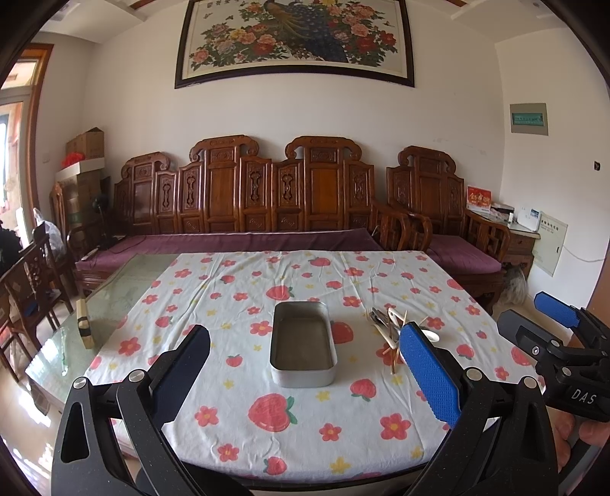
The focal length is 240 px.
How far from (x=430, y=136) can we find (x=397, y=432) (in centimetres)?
186.4

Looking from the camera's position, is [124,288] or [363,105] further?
[363,105]

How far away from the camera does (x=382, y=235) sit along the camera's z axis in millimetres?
1337

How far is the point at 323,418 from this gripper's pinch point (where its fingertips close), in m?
0.304

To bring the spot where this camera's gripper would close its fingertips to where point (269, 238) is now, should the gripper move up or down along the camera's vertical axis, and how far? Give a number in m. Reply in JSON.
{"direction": "up", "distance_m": 0.163}

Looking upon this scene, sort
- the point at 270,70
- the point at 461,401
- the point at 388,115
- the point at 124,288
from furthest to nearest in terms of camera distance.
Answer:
the point at 388,115 > the point at 270,70 > the point at 124,288 > the point at 461,401

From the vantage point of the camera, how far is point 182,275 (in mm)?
761

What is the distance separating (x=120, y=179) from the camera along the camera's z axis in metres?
1.468

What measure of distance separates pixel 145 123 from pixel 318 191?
1.534m

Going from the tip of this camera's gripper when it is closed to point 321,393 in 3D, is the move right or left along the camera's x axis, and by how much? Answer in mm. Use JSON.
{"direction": "right", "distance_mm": 31}

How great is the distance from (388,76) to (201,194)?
1.623 m

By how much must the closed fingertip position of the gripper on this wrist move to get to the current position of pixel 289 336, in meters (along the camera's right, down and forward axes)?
(-0.033, 0.140, 0.382)

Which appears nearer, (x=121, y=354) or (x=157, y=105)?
(x=121, y=354)

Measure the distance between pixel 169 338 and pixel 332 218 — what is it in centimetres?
128.7

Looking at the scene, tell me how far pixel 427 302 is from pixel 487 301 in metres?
1.004

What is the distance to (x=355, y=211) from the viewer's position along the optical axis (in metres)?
1.554

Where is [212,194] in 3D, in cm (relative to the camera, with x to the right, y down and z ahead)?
(-64.5, -45.4, 151.2)

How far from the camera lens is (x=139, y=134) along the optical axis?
4.455ft

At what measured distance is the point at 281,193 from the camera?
5.004ft

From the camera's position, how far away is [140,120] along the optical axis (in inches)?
51.65

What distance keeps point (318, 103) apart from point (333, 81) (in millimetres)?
218

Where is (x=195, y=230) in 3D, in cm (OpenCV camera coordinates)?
(-78.2, -21.2, 155.1)

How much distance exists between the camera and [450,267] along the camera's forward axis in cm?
105.8

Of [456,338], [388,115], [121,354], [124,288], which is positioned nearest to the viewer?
[121,354]

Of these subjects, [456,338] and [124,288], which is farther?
[124,288]

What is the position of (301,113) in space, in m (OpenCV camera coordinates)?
(-0.020, -1.010, 1.393)

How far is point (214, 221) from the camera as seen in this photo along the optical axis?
1.546 meters
